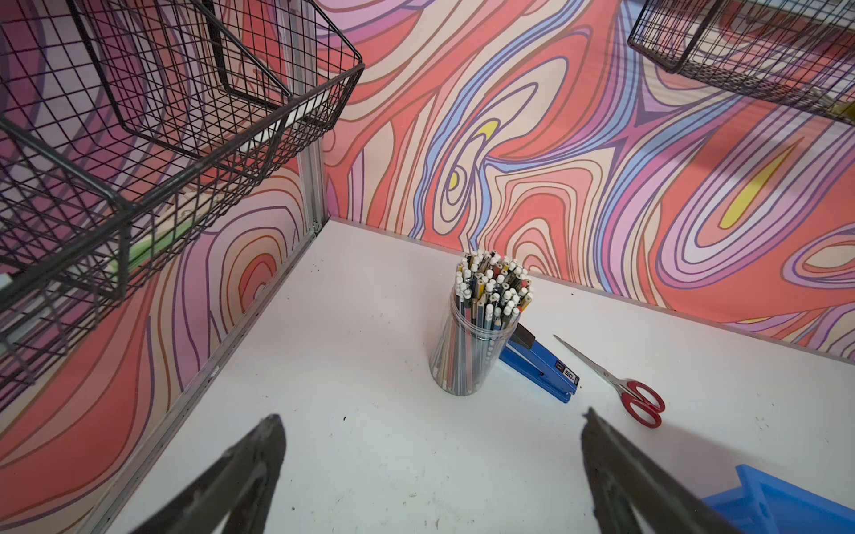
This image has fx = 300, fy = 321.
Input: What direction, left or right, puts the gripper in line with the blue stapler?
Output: right
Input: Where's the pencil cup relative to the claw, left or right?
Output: right
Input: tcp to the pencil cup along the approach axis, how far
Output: 20.7 centimetres
